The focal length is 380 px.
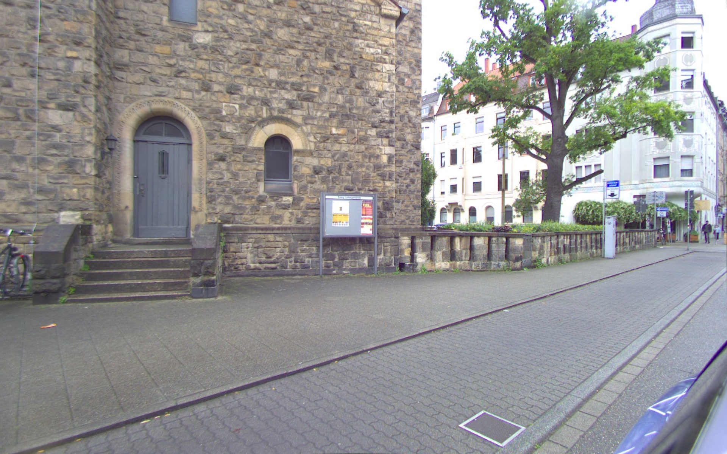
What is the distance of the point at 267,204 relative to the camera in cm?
906

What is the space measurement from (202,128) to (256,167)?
1450 mm

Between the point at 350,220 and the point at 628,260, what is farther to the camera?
the point at 628,260

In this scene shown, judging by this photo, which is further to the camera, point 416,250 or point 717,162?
point 717,162

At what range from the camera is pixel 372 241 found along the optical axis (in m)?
9.76

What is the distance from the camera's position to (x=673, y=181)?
32.1m

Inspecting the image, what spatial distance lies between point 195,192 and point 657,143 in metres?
39.0

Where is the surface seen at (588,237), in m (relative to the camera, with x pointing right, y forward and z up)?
(9.26, 15.15, -0.57)

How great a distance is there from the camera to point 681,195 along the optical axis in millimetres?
32214

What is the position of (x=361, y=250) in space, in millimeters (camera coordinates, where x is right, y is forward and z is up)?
(84, 9692, -689)

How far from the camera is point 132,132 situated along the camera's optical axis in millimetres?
8425

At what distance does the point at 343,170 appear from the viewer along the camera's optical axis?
961 cm

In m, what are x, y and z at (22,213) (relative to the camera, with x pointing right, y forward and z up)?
(-6.09, 6.80, 0.15)

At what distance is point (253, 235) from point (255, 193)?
3.21 ft

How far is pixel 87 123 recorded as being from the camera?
7.08 metres

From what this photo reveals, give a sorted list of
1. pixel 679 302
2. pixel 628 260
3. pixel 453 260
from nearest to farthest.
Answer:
pixel 679 302
pixel 453 260
pixel 628 260

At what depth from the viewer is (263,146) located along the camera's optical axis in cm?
899

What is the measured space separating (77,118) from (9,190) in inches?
65.9

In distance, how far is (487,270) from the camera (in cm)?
1073

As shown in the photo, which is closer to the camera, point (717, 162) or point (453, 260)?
point (453, 260)

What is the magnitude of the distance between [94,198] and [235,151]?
2.97 meters

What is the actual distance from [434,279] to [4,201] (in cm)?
861

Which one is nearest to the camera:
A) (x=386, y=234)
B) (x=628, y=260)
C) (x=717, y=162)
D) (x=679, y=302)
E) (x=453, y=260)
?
(x=679, y=302)
